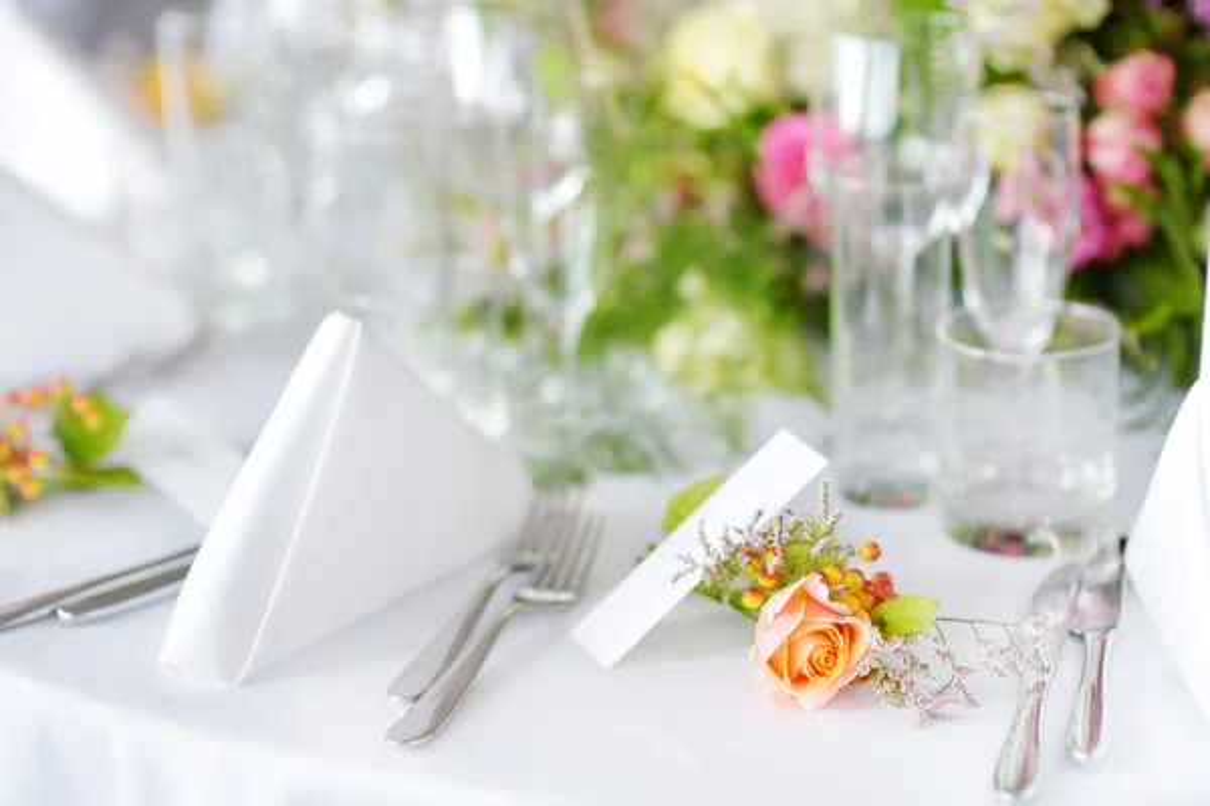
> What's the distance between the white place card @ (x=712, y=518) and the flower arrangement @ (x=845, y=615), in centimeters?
The distance is about 8.2 centimeters.
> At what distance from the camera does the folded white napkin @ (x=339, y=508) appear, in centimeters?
It's 88.2 centimeters away.
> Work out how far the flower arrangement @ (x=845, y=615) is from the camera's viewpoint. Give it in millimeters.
Depth: 818 millimeters.
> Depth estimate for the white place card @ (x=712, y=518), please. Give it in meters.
I'd estimate 0.877 meters.
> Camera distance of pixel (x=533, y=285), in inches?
About 47.9 inches.
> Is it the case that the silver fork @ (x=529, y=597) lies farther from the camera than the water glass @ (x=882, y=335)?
no
